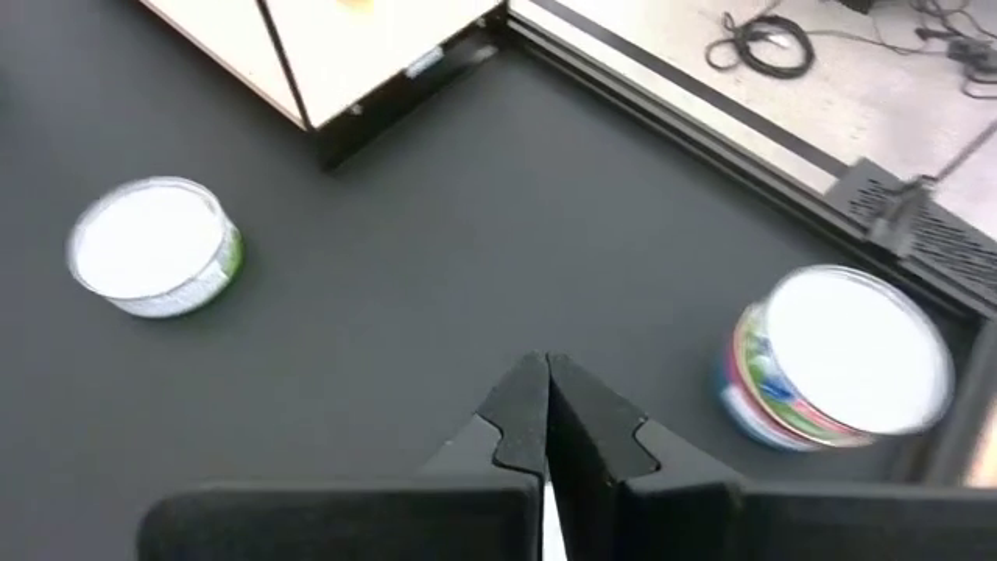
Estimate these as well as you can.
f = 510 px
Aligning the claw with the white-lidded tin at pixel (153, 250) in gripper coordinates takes 8.5 inches left and 1.2 inches down.
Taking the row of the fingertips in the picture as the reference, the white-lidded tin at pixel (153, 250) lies above it.
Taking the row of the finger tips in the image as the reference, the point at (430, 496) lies below it.
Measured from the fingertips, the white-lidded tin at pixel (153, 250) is 11.3 inches away.
